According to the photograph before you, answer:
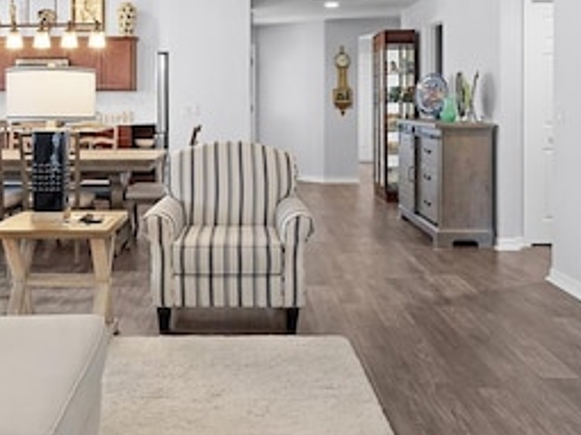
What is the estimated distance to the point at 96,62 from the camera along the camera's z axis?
9.65 m

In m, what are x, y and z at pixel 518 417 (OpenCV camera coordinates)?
(0.82, 0.71, 2.99)

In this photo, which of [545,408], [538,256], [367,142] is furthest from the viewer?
[367,142]

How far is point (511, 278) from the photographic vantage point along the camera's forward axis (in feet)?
17.0

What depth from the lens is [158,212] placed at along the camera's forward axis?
3.82m

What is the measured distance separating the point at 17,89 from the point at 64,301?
57.6 inches

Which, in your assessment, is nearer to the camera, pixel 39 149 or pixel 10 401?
pixel 10 401

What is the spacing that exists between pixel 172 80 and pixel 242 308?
3.54 m

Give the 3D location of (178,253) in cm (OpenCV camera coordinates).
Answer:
(-55, 17, 379)

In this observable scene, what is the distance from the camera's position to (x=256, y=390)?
315 cm

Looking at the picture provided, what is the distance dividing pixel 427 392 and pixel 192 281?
1245 mm

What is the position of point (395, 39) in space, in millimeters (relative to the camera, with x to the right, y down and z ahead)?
(1178, -2026, 8687)

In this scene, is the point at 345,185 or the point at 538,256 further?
the point at 345,185

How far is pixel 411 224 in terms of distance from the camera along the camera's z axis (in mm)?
7310

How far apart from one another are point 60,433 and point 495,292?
3512 millimetres

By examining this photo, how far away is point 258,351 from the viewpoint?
3605 mm

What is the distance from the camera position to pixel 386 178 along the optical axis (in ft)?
29.3

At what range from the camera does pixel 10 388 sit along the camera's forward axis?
6.26 feet

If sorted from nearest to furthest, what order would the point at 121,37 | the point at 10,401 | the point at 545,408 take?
the point at 10,401 → the point at 545,408 → the point at 121,37

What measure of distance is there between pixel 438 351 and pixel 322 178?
24.9 ft

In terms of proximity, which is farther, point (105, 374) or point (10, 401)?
point (105, 374)

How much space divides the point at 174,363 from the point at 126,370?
0.21 metres

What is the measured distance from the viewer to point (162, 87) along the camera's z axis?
981 centimetres
